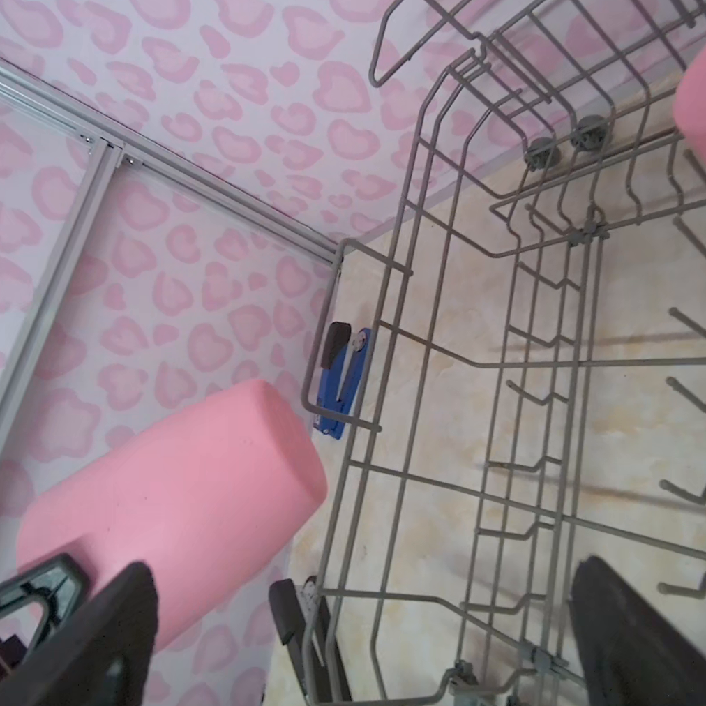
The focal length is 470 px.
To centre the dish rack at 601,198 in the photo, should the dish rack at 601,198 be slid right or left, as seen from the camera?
Left
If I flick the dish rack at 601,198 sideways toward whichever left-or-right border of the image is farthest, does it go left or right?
Left
